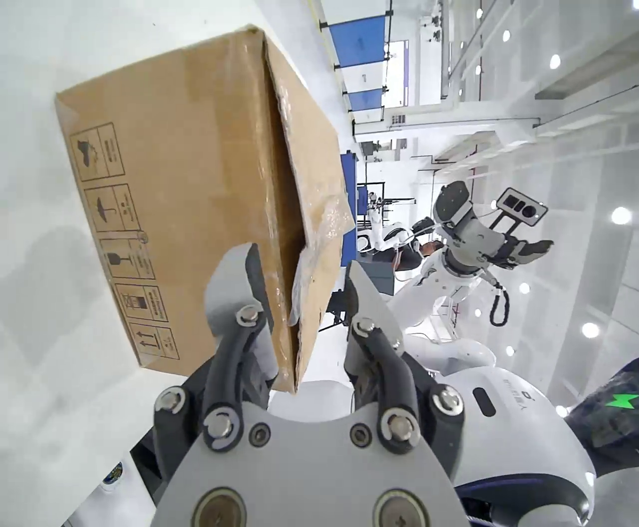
From where the picture was taken, pixel <475, 179> is about 553.6 cm away.
Seen from the camera, pixel <301, 73> lies at a depth of 266.4 cm.
The estimated depth of pixel <393, 349> from the camera is 8.1 cm.
As the crow flies, pixel <537, 84> to pixel <393, 349> is 542.5 cm.
The estimated depth of pixel <537, 84> from the camera is 322.5 cm.
The camera sees pixel <252, 11> at a depth of 41.0 cm.
Along the camera's viewing axis, pixel <126, 265> is 18.8 cm out.
